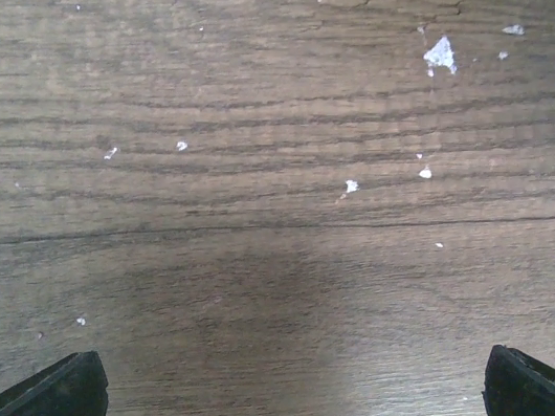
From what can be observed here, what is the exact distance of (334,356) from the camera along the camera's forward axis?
0.483 ft

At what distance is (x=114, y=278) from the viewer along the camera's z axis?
147 mm

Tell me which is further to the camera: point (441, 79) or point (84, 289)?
point (441, 79)

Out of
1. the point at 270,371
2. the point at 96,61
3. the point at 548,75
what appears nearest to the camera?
the point at 270,371

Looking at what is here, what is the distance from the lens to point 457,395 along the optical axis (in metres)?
0.15

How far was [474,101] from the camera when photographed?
182 mm

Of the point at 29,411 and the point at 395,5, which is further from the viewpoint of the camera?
the point at 395,5

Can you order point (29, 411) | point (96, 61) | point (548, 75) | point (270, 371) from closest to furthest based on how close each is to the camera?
point (29, 411)
point (270, 371)
point (96, 61)
point (548, 75)

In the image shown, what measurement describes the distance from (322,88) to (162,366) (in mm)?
125

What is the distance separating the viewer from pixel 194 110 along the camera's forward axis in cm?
16.6

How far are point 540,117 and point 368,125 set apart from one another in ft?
0.27

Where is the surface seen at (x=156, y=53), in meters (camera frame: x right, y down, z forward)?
(-0.049, -0.063, 0.171)

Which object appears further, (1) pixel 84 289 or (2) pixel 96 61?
(2) pixel 96 61

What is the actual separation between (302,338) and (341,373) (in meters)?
0.02

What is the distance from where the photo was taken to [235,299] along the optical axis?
149 mm

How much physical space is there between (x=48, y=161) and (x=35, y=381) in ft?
0.33

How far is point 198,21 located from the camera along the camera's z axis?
0.18 m

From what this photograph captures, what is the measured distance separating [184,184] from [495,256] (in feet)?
0.42

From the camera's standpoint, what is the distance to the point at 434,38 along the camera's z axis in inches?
7.40

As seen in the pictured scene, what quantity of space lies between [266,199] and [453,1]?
0.13 meters

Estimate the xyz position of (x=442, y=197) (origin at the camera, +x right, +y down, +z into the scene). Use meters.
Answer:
(0.068, -0.004, 0.168)

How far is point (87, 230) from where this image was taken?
0.493 ft

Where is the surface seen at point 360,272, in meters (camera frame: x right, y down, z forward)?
(0.032, 0.025, 0.156)
